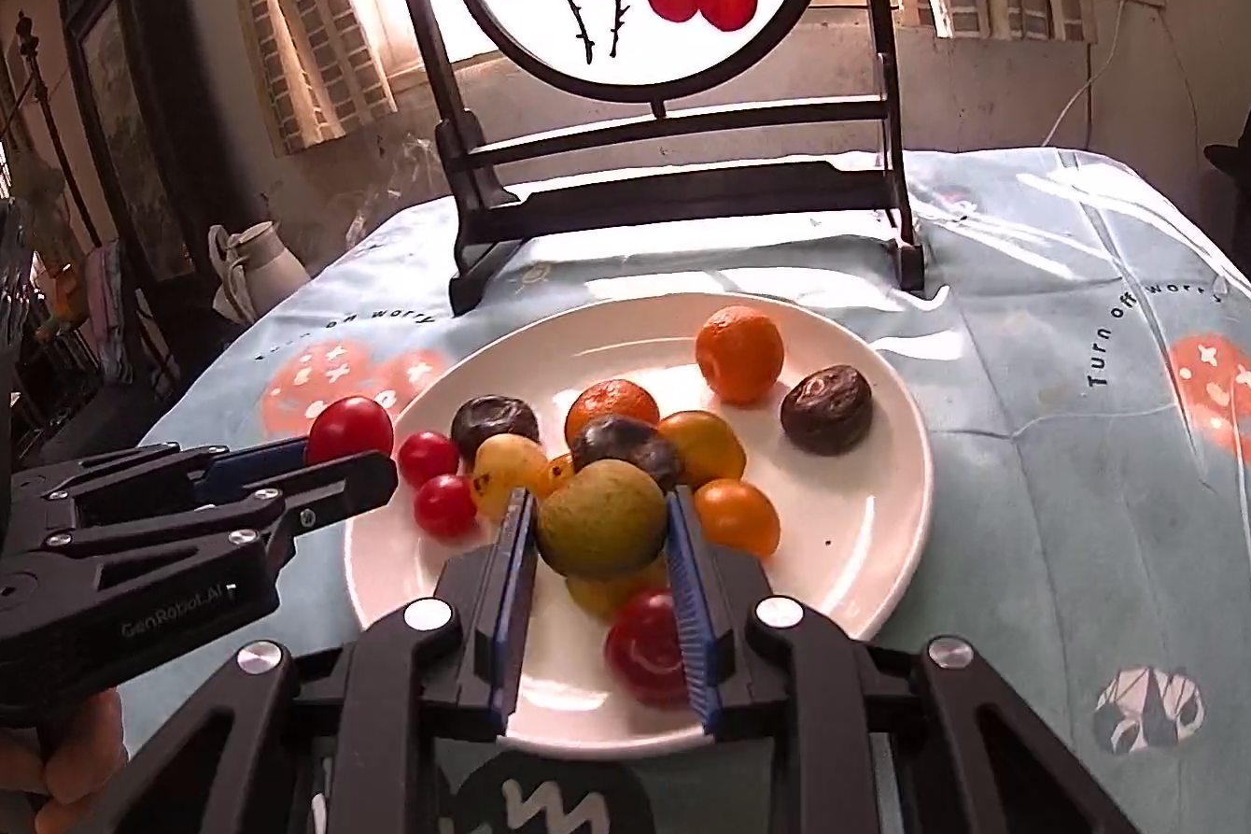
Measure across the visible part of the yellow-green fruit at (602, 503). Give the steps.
Real size ≈ 2.5 cm
Opposite edges: (602, 461), (602, 582)
Size in the image = 582 − 461 = 121 px
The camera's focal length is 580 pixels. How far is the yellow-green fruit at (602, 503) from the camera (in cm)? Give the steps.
Depth = focal length × real size ÷ size in the image = 580 × 2.5 ÷ 121 = 12.0 cm
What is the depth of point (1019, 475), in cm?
19.7
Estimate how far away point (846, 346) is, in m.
0.26
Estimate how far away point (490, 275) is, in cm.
48.7
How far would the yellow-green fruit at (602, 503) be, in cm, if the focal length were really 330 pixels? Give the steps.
Depth = focal length × real size ÷ size in the image = 330 × 2.5 ÷ 121 = 6.8 cm
